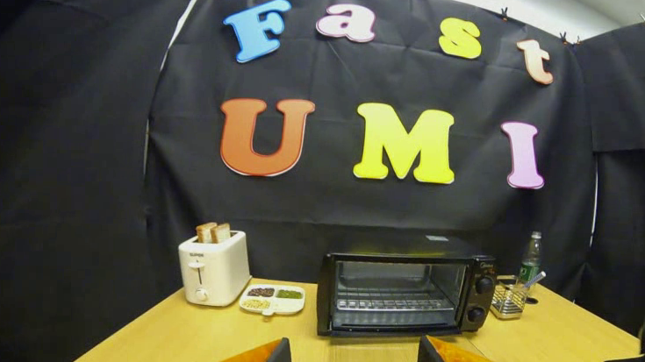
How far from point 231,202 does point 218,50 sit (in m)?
0.627

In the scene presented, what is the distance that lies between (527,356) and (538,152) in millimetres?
821

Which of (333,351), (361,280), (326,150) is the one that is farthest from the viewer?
(326,150)

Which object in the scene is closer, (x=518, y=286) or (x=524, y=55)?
(x=518, y=286)

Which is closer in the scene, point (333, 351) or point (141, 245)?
point (333, 351)

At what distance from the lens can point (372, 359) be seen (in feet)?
1.181

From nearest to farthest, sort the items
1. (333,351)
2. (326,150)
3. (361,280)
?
(333,351) → (361,280) → (326,150)

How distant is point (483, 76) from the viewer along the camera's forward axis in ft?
2.940

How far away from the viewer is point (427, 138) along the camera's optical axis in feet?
2.860

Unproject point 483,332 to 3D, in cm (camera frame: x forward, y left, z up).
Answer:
(40.9, -31.3, -33.4)

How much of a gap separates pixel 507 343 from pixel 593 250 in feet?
2.585

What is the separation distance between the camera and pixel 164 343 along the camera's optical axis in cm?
35.1

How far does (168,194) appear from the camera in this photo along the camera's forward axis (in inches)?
32.08

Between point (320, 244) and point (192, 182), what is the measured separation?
460 millimetres

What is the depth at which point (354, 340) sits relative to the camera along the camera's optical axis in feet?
1.390

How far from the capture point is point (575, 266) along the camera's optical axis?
0.725 m

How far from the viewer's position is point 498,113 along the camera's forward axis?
866 millimetres

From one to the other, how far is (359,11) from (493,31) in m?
0.594

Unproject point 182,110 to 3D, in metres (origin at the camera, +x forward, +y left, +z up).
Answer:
(0.809, 0.459, 0.275)

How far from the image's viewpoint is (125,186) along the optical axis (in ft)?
2.220

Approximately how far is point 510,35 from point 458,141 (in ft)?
2.377

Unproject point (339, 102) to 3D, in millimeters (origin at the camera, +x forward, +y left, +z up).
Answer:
(883, -47, 290)

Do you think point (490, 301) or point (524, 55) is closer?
point (490, 301)
